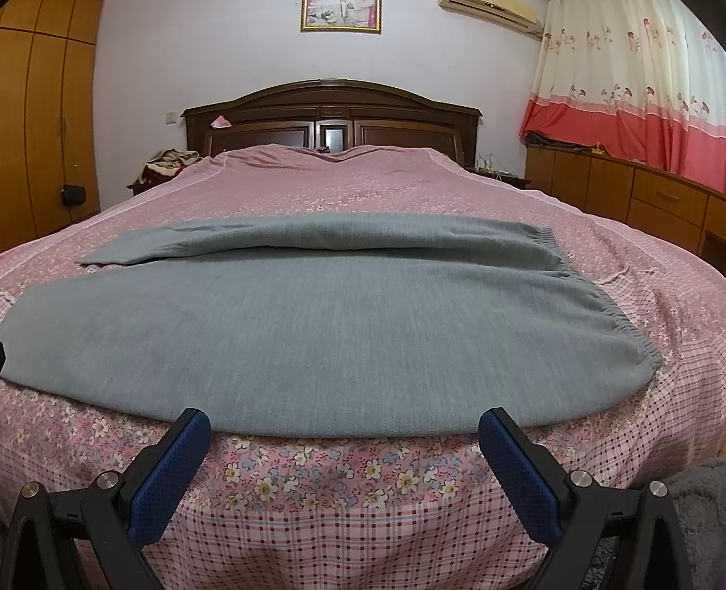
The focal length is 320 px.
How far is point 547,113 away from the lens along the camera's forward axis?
7.527 ft

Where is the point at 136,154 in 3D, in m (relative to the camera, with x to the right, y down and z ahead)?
(-1.896, -1.248, 2.071)

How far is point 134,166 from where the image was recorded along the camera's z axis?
2.11 metres

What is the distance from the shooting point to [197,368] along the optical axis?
0.19m

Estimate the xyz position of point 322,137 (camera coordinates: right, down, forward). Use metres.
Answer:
(-0.291, -1.209, 2.262)

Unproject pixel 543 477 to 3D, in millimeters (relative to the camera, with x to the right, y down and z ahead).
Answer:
(51, 49, 68)

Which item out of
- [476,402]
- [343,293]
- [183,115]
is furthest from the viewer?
[183,115]

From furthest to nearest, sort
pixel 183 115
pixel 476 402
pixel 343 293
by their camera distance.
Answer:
1. pixel 183 115
2. pixel 343 293
3. pixel 476 402

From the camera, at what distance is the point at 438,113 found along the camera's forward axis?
7.679 ft

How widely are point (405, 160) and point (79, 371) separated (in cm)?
197.2

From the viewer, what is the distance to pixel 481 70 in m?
2.26

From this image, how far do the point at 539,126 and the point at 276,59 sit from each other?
2.34 metres

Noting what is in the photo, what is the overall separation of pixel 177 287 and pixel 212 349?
0.10 metres

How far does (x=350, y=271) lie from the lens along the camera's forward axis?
11.68 inches

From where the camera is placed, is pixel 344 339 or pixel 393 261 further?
pixel 393 261

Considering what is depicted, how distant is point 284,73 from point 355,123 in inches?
28.19

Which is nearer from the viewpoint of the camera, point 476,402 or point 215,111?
point 476,402

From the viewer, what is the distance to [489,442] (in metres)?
0.10

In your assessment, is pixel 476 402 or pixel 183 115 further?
pixel 183 115

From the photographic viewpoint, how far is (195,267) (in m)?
0.30

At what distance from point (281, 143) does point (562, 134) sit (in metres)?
2.36

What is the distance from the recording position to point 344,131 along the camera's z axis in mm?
2276

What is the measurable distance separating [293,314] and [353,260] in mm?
96
